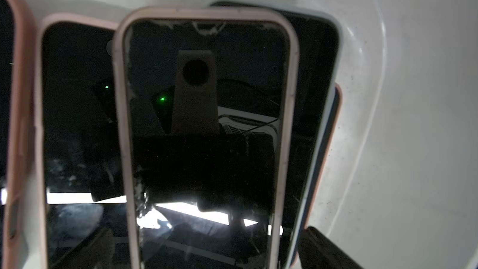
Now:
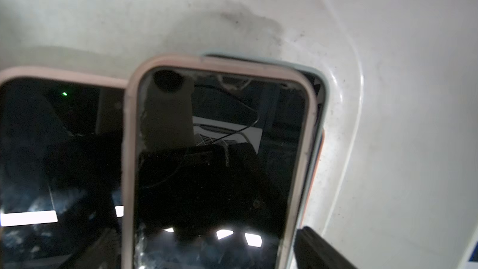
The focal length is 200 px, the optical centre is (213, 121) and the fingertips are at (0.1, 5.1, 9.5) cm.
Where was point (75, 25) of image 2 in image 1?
out of view
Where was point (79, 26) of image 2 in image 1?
out of view
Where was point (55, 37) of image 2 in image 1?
out of view
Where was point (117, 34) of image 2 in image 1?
out of view
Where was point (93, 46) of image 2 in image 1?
[120, 1]
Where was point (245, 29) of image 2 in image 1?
out of view
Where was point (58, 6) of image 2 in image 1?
out of view
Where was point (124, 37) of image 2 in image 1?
out of view
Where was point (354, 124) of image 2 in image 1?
[376, 89]
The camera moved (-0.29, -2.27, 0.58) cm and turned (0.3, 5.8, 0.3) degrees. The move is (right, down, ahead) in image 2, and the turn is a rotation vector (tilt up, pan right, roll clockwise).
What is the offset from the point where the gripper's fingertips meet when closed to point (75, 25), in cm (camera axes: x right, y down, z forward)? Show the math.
In image 1: out of view, so can't triangulate
Depth ≈ 7.9 cm
Right of the camera ≈ -5.5 cm
Down from the camera ≈ -3.5 cm
Offset = (right, down, depth) - fingertips = (-5.5, -3.5, 7.9) - (0.1, 5.1, 9.5) = (-5.6, -8.6, -1.6) cm
Between the fingers? no
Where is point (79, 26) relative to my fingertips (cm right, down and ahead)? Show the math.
In image 1: out of view, so can't triangulate
Depth ≈ 8.0 cm
Right of the camera ≈ -5.3 cm
Down from the camera ≈ -3.5 cm
Offset = (right, down, depth) - fingertips = (-5.3, -3.5, 8.0) - (0.1, 5.1, 9.5) = (-5.4, -8.6, -1.5) cm
Between the fingers? no
